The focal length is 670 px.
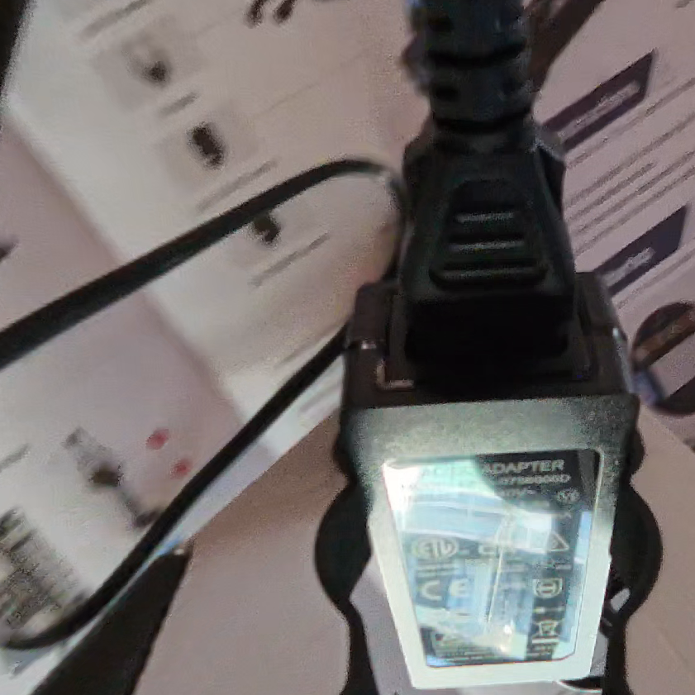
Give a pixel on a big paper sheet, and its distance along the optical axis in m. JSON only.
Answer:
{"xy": [115, 116], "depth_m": 0.186}

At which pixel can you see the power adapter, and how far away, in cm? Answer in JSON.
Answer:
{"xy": [491, 537], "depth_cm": 11.5}

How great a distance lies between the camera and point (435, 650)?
0.443 ft

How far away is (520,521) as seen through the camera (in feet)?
0.37

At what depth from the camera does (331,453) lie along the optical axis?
0.11 m

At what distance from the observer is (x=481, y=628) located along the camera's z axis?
130 mm

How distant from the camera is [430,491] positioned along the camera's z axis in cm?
11.0
